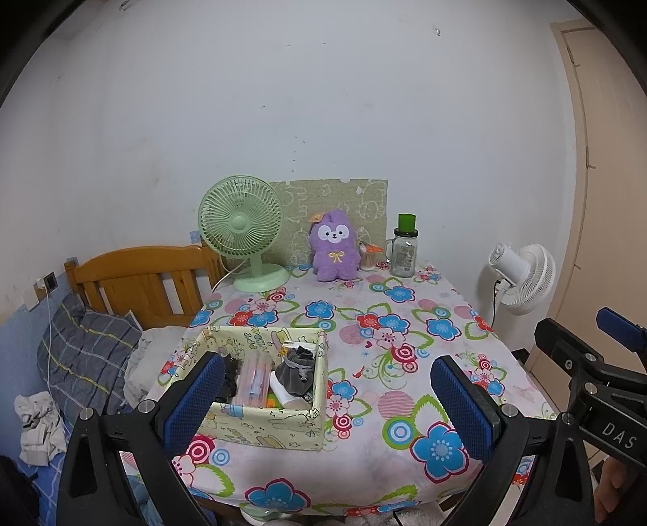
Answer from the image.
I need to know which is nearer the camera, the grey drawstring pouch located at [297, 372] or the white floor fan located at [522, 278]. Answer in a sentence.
Depth-wise, of the grey drawstring pouch located at [297, 372] and the white floor fan located at [522, 278], the nearer is the grey drawstring pouch.
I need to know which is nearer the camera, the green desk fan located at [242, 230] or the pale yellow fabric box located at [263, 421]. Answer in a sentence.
Depth-wise, of the green desk fan located at [242, 230] and the pale yellow fabric box located at [263, 421], the nearer is the pale yellow fabric box.
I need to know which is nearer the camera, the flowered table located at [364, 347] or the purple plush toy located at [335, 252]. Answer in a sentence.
Depth-wise, of the flowered table located at [364, 347] and the purple plush toy located at [335, 252], the nearer is the flowered table.
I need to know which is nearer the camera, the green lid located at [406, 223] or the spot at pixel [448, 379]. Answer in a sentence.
Depth-wise, of the green lid located at [406, 223] and the spot at pixel [448, 379], the nearer is the spot at pixel [448, 379].
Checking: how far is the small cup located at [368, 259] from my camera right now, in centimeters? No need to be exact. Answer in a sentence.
In camera coordinates, the small cup located at [368, 259] has a depth of 77 cm.
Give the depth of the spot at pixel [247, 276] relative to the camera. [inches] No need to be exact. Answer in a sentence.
Seen from the camera, the spot at pixel [247, 276] lies at a depth of 29 in.
